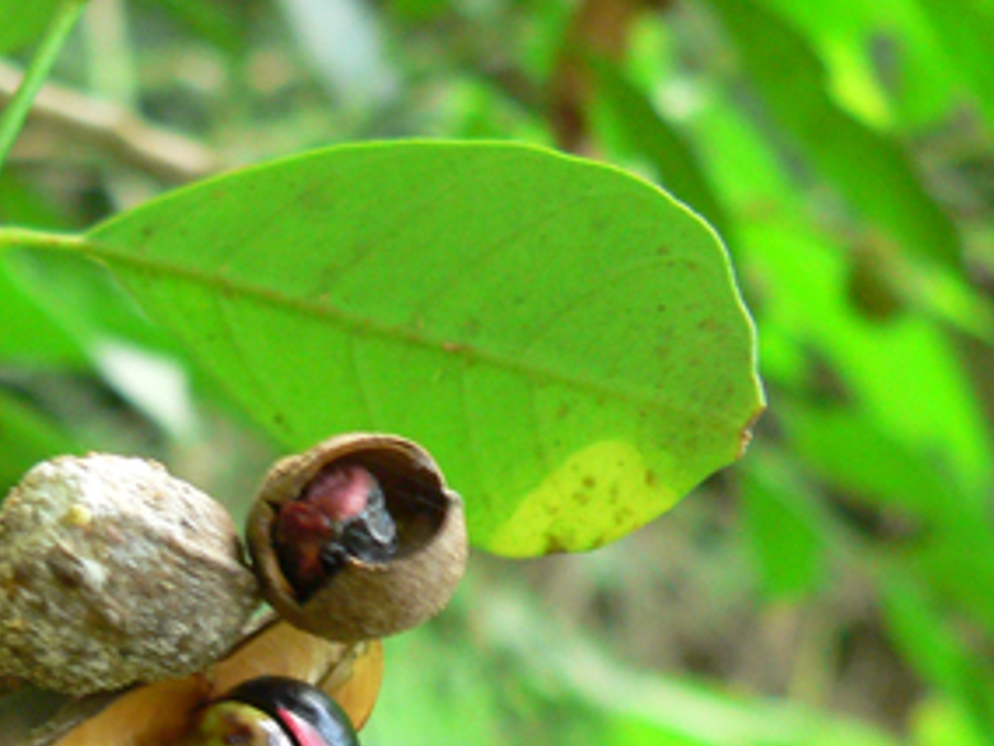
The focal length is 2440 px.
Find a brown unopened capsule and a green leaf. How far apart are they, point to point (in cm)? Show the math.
Brown unopened capsule: pixel (106, 579), depth ≈ 14.2 cm
Green leaf: pixel (463, 323), depth ≈ 15.4 cm
Gap across the image ≈ 2.8 cm
Depth gap = 15.4 − 14.2 = 1.2 cm
Distance = √(gap across the image² + depth gap²) = √(2.8² + 1.2²) = 3.0 cm
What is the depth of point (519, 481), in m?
0.16
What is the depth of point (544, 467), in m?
0.15
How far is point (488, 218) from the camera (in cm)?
15.1
